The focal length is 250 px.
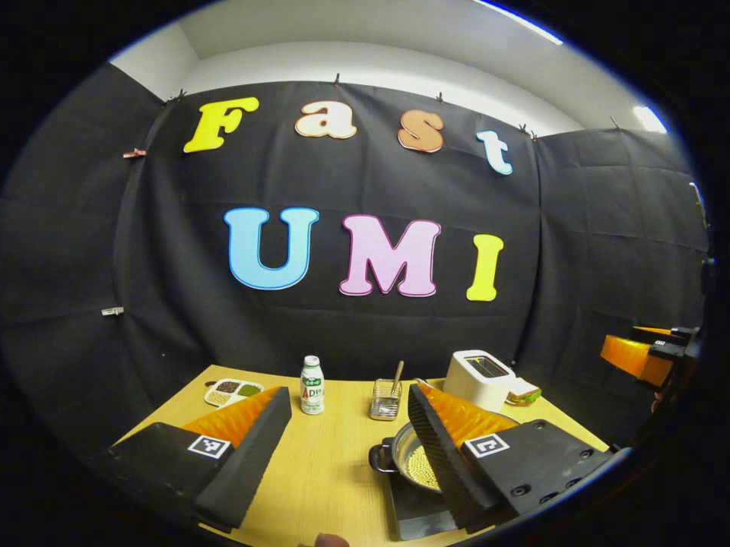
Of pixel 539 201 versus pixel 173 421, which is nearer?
pixel 173 421

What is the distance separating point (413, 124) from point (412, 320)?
0.917 meters

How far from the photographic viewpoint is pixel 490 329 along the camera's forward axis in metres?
0.929

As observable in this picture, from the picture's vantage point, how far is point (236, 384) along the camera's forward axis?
61.2cm

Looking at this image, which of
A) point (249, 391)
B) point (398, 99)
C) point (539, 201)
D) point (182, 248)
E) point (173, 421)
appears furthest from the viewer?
point (539, 201)

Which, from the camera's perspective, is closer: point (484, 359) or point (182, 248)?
point (484, 359)

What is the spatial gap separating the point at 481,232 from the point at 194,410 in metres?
1.210

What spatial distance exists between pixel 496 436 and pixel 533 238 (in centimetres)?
117.5

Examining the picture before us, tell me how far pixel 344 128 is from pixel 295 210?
1.437ft

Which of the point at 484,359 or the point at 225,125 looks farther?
the point at 225,125

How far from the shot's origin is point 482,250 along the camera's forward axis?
2.958ft

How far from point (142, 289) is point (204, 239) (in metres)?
0.385

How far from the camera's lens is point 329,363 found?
848 millimetres

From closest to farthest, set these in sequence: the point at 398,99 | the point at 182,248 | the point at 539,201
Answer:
the point at 182,248, the point at 398,99, the point at 539,201

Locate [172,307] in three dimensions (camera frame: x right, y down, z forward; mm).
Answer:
(-733, 144, 709)

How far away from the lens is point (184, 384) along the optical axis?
716 mm

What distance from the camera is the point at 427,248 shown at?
0.872m

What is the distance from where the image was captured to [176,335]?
708mm

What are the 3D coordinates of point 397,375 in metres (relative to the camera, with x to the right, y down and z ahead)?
(0.095, 0.326, 0.628)

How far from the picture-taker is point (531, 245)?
0.937 metres

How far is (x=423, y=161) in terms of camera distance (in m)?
0.849

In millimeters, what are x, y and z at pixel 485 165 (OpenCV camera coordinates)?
(541, -539, 887)

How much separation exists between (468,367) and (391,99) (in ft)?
3.934
